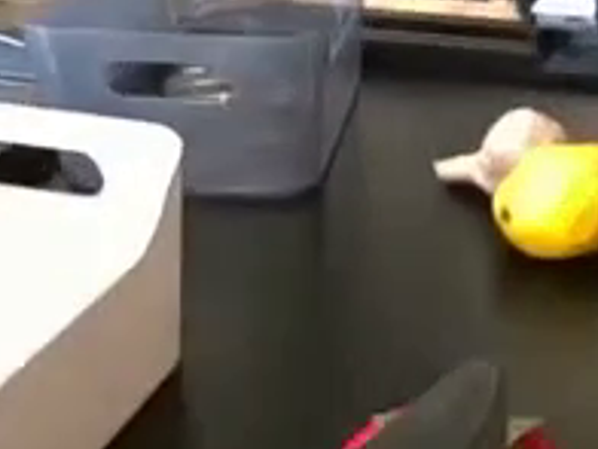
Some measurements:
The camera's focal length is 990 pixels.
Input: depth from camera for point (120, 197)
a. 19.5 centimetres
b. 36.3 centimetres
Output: b. 36.3 centimetres
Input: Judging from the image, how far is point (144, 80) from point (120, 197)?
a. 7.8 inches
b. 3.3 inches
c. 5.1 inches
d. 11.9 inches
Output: c. 5.1 inches
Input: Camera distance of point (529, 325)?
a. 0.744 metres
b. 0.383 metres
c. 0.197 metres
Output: b. 0.383 metres
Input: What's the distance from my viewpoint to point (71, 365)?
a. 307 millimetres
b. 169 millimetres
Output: a. 307 millimetres
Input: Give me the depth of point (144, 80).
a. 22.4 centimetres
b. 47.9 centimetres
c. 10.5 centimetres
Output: b. 47.9 centimetres
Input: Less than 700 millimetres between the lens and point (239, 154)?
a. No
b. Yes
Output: b. Yes
